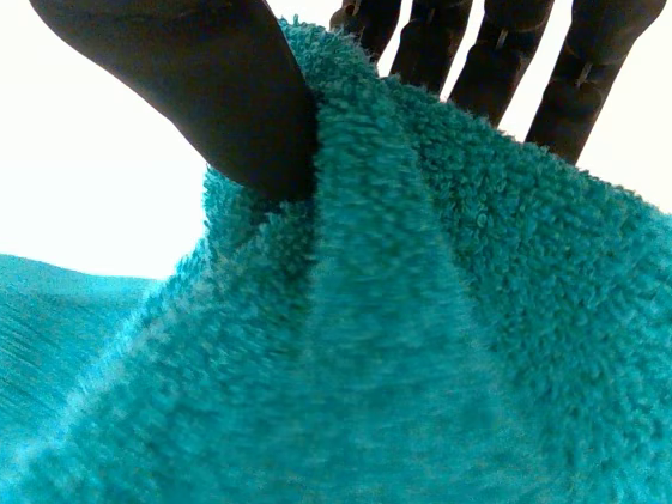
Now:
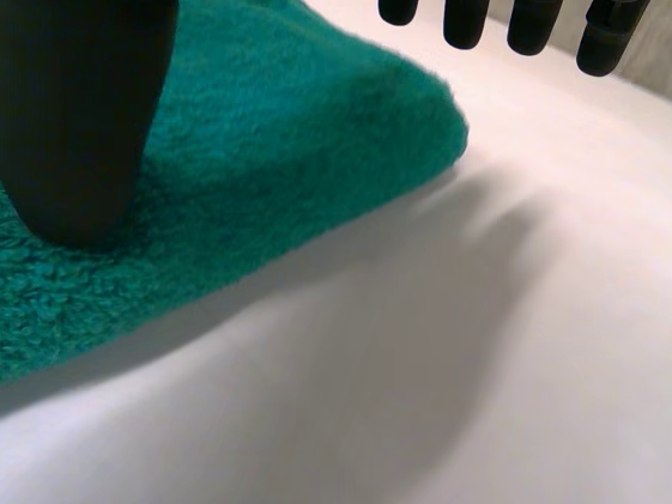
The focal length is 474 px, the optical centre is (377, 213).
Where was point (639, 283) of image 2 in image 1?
out of view
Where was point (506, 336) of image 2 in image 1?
out of view
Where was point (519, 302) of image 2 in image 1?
out of view
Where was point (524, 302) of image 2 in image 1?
out of view
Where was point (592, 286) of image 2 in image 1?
out of view
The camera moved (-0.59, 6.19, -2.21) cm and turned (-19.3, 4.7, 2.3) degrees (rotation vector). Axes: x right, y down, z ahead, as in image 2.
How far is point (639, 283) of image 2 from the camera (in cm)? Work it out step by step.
Same point in image 1: out of view, so can't triangulate
Depth by eye ≈ 20.1 cm
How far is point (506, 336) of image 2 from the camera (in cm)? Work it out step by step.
Same point in image 1: out of view, so can't triangulate
Depth by eye ≈ 16.1 cm
